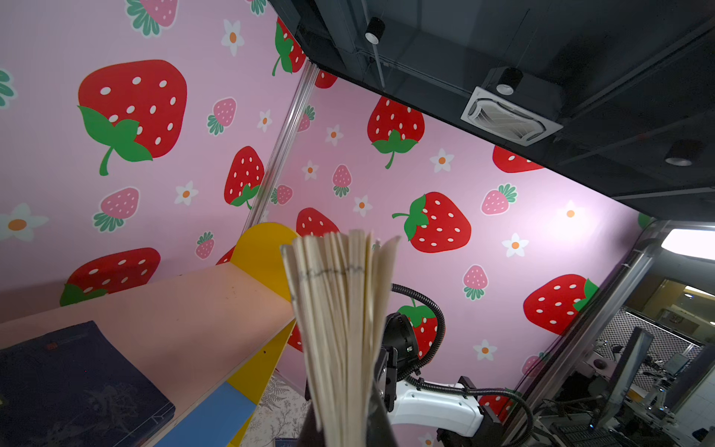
more remote of the surface at [339, 363] and the surface at [70, 331] ... the surface at [70, 331]
the surface at [146, 16] depth ... 0.405 m
farther of the surface at [225, 246] and the surface at [114, 149] ... the surface at [225, 246]
viewer distance to the surface at [120, 349] ... 0.287 m
viewer distance to the surface at [552, 281] ... 0.680 m
